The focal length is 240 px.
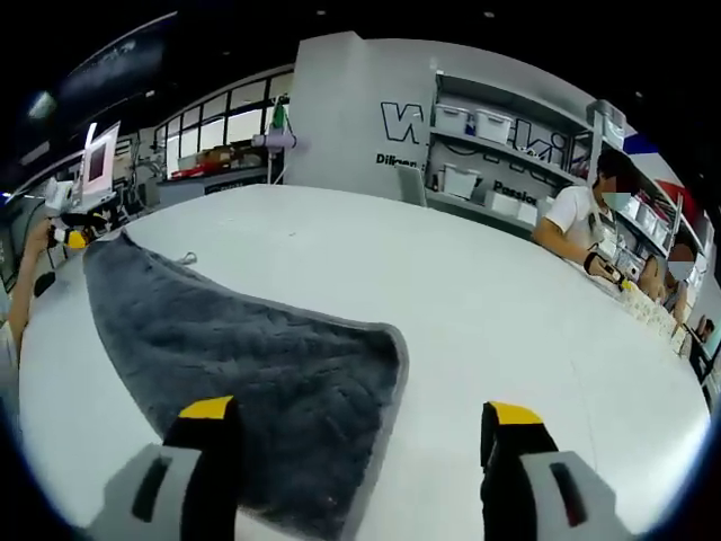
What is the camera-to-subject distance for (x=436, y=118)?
1.477m

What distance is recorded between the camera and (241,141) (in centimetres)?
292.1

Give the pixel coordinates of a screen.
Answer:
(98, 163)

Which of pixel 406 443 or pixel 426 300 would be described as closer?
pixel 406 443

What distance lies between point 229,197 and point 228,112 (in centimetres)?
394.2

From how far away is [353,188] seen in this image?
8.142 feet

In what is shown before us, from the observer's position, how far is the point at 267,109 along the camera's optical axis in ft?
8.523

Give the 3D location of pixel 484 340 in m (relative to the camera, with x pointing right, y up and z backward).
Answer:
(0.137, -0.057, -0.233)

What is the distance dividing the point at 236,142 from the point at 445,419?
4383 millimetres

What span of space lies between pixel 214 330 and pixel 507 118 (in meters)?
2.026

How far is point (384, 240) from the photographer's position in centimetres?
45.8

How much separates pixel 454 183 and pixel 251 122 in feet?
10.743

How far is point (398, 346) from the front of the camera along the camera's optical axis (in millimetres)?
179

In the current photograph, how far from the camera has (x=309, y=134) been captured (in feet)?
7.309

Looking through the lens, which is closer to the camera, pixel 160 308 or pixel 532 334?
pixel 160 308

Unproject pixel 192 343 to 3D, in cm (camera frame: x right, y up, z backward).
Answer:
(-14.1, -4.4, -15.6)

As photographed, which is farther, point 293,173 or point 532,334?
point 293,173

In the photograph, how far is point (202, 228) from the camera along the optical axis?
17.52 inches
